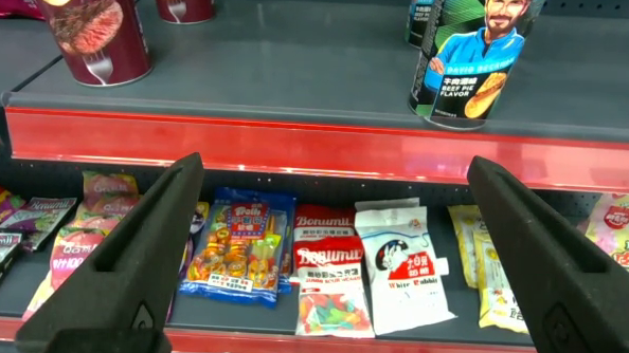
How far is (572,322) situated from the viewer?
7.6 centimetres

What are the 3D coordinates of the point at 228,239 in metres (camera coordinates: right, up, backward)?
(-0.155, -0.112, -0.615)

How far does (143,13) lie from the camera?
1.352 feet

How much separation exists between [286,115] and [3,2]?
1.288ft

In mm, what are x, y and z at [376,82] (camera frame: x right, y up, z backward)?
(55, 84, -313)

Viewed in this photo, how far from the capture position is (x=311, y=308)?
555 millimetres

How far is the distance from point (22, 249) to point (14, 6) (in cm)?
53.5

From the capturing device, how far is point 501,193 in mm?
108

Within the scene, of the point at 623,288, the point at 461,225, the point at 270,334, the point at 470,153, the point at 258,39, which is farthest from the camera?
the point at 461,225

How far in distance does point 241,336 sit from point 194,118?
0.41 meters

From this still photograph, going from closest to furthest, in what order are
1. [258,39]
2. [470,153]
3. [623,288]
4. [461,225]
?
[623,288]
[470,153]
[258,39]
[461,225]

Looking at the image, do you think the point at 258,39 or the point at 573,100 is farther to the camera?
the point at 258,39

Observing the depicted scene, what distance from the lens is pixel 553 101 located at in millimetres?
301

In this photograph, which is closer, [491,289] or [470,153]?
[470,153]

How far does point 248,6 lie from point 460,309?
0.57 m

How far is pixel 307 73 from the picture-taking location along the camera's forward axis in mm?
320

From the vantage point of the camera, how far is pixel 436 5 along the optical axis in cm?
23.1

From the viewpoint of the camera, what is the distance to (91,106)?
0.882ft

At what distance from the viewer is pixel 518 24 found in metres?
0.21

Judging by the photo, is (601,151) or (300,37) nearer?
(601,151)

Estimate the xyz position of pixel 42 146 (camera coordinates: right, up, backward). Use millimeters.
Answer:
(-219, 24, -275)

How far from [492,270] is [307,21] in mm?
516
